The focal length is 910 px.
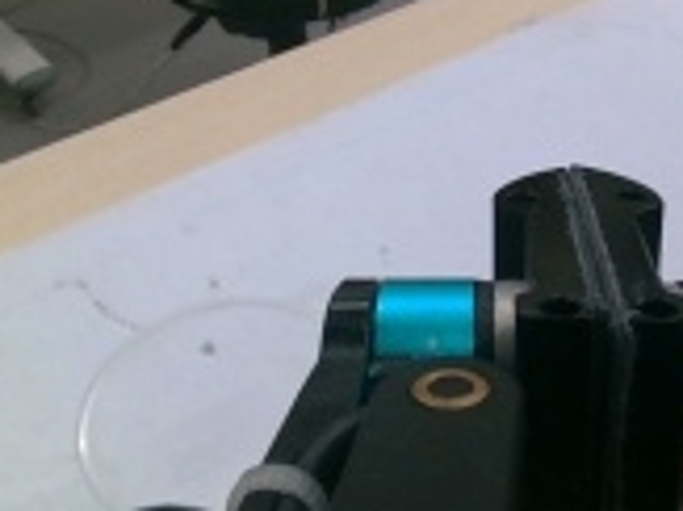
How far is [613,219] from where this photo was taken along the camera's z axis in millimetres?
108

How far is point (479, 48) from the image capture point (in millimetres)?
493

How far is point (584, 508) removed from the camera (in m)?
0.088

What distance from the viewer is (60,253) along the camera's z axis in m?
0.394

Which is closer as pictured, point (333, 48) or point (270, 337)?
point (270, 337)

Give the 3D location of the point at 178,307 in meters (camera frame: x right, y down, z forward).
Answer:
(-0.062, 0.020, 0.372)

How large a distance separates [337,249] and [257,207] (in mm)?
43

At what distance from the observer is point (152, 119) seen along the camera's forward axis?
18.86 inches

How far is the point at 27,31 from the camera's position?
5.587ft

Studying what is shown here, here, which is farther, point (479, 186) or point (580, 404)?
point (479, 186)

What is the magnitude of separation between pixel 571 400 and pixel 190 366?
0.278 m

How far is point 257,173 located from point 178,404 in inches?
4.94

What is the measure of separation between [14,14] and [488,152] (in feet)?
4.948

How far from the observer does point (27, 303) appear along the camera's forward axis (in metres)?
0.376

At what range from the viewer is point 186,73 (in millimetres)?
1618

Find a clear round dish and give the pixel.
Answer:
(169,391)

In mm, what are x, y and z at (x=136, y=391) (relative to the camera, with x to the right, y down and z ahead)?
(-72, 49, 345)

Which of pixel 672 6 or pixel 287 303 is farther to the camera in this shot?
pixel 672 6
